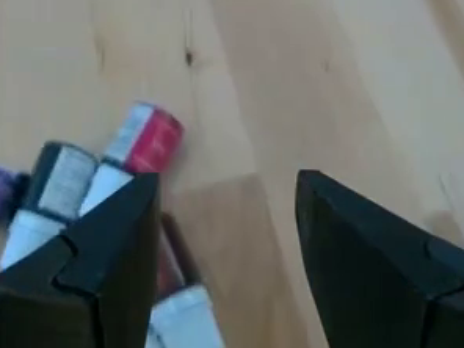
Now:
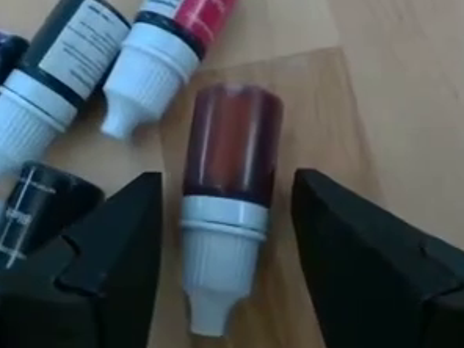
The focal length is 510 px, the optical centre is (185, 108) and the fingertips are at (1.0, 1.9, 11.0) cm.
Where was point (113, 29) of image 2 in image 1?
[87, 166]
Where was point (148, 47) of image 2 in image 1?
[109, 183]
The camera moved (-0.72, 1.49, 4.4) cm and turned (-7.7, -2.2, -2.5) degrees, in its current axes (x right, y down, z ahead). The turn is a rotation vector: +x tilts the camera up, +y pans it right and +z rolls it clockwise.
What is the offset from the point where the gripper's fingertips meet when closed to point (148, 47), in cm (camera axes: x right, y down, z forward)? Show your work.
Match in image 1: (109, 183)
Lens distortion: small
With the camera's turn undone = (109, 183) rotated by (7.7, 2.2, 2.5) degrees = (128, 111)
Disparity in y = 111 - 47 = 64 px
Pixels from centre = 111 - 108 = 3 px
Depth = (focal length × move down - pixels from centre × move ahead) / disparity = (510 × 1.49 - 3 × 4.4) / 64 = (759.9 - 13.2) / 64 = 746.7 / 64 = 11.7 cm
Right of the camera = (x - centre x) × depth / focal length = (148 - 185) × 11.7 / 510 = -0.8 cm
Down from the camera = (y - centre y) × depth / focal length = (47 - 108) × 11.7 / 510 = -1.4 cm
From the fingertips = (right, down, depth) - fingertips = (-0.8, -1.4, 11.7) - (1.0, 1.9, 11.0) = (-1.8, -3.3, 0.7) cm
Between the fingers? no
